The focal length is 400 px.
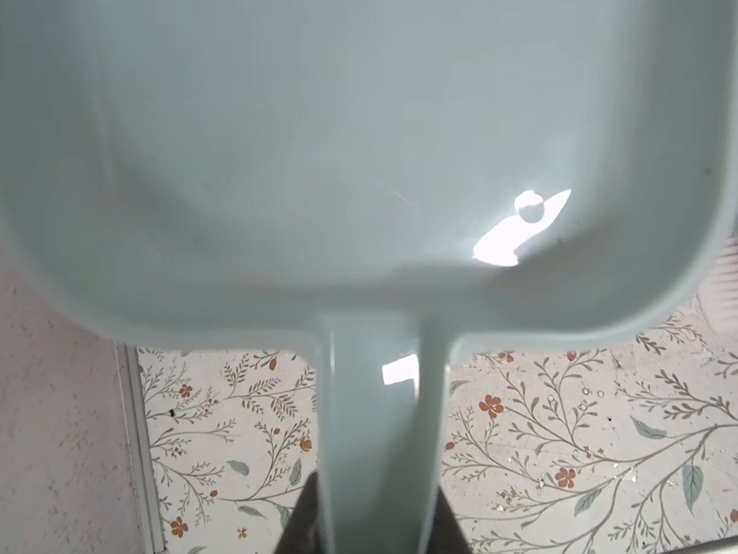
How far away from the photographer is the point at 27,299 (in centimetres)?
43.1

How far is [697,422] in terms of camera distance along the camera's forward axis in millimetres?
329

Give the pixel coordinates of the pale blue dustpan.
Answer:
[327, 95]

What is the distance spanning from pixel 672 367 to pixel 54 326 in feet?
2.03

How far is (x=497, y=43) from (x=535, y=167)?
22 mm

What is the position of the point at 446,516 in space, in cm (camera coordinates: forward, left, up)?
(8.1, -1.6, -4.4)

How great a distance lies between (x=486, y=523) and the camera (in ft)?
1.15

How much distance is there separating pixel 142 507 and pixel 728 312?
0.59 meters

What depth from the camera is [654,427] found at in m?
0.34

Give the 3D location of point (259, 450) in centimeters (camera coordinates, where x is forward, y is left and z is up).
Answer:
(40.6, 10.9, -16.1)

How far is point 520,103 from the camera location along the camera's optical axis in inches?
2.86

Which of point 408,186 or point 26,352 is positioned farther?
point 26,352

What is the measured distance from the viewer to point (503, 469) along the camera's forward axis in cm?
35.6

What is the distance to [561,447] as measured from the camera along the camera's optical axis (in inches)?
13.70

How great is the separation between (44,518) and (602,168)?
1.711 ft

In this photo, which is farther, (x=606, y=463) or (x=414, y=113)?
(x=606, y=463)

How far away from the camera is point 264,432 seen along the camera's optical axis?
408 mm

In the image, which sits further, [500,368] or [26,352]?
[26,352]
